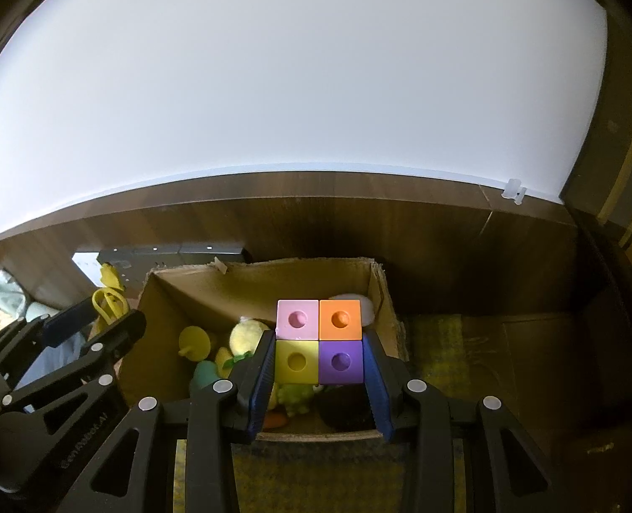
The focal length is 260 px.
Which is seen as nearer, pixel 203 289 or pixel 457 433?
pixel 457 433

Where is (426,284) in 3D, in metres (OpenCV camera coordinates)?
(0.134, 0.033, 0.293)

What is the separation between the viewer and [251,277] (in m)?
0.254

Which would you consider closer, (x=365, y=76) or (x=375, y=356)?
(x=375, y=356)

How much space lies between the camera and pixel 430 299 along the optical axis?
1.037 feet

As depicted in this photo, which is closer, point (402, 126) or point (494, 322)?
point (402, 126)

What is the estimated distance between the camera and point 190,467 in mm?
40

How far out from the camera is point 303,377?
106mm

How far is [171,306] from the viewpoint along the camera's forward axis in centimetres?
27.9

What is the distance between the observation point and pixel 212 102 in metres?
0.205

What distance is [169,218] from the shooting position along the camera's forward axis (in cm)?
25.4

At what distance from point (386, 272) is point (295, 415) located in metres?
0.205

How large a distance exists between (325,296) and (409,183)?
0.466 feet

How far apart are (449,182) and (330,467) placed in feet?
1.117

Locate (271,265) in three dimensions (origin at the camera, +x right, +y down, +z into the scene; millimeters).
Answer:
(-43, 9, 246)

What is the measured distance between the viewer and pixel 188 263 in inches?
11.33

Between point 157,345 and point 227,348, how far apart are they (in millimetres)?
98

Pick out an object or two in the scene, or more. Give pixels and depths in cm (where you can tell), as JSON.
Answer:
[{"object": "flat cardboard sheet", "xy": [525, 360], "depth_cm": 28.4}, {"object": "open cardboard box", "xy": [177, 293], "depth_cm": 27.7}, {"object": "dark cabinet", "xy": [609, 151]}]
